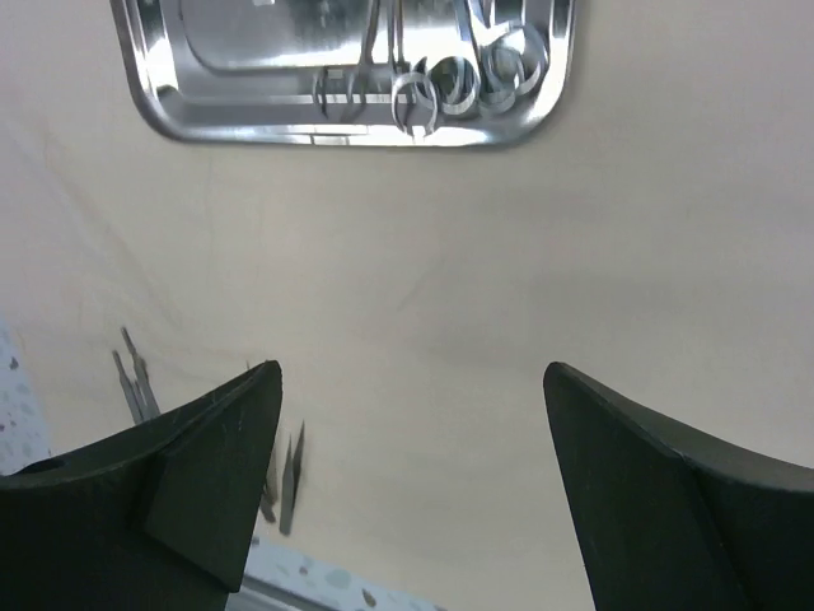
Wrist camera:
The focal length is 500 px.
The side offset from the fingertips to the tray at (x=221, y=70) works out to 105 mm left.
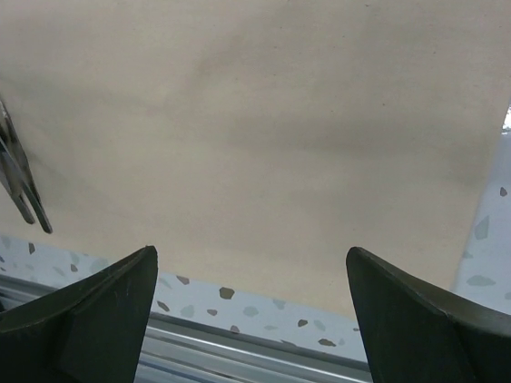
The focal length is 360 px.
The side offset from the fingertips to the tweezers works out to 203 mm left.
